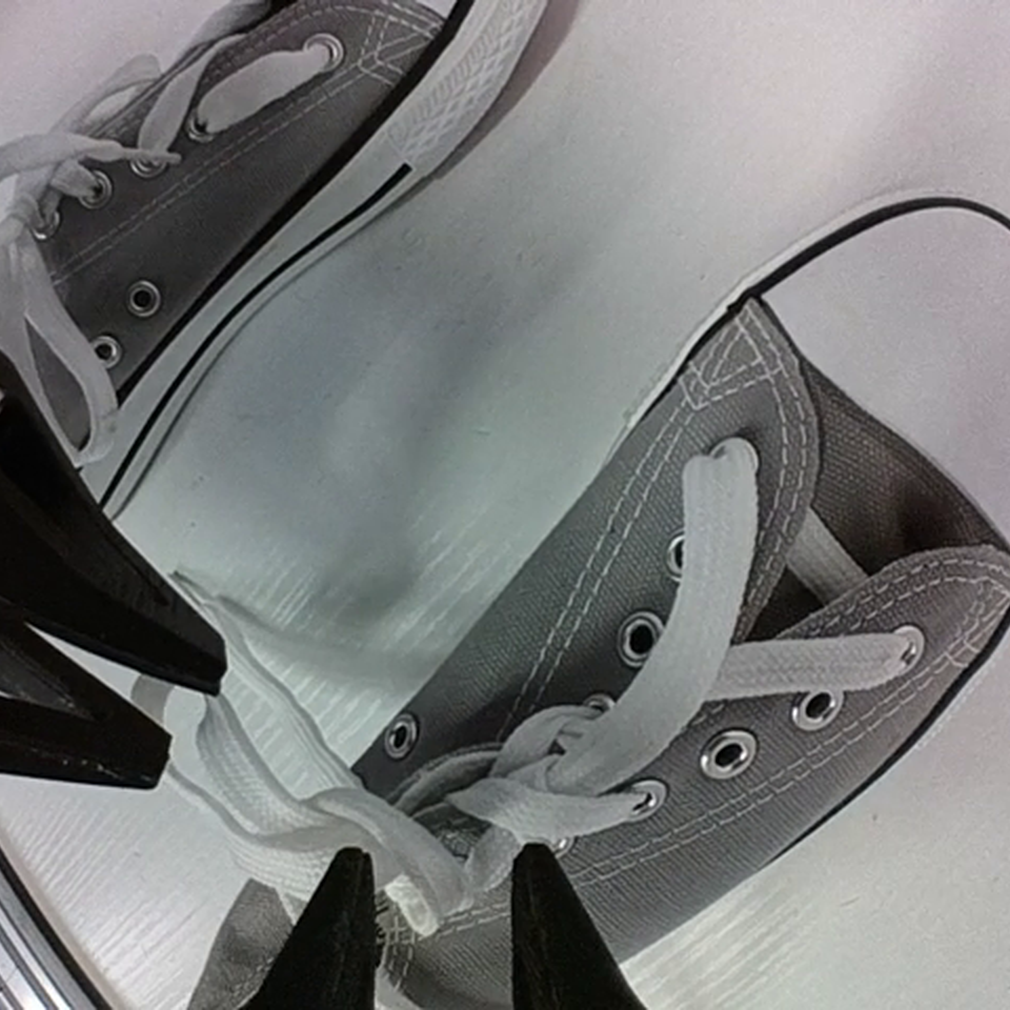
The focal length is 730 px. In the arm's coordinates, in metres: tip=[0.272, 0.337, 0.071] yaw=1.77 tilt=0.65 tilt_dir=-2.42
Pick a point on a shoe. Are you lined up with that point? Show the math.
Shoe: at (158, 219)
Going straight down, the gripper lands at: (486, 843)
Error right in the picture ≈ -0.085 m
Error up in the picture ≈ 0.126 m
Picture right, in the arm's axes = (cos(yaw), sin(yaw)) = (cos(1.77), sin(1.77)) = (-0.198, 0.980)
Picture up, in the arm's axes = (-sin(yaw), cos(yaw)) = (-0.980, -0.198)
Move = error right * picture right + error up * picture up = -0.085 * (-0.198, 0.980) + 0.126 * (-0.980, -0.198) = (-0.107, -0.108) m
New position = tip + move = (0.272, 0.337) + (-0.107, -0.108) = (0.165, 0.229) m
Length of the move = sqrt((-0.107)^2 + (-0.108)^2) = 0.152 m
Lined up (within 0.02 m)? 0.152 >= 0.02, so no
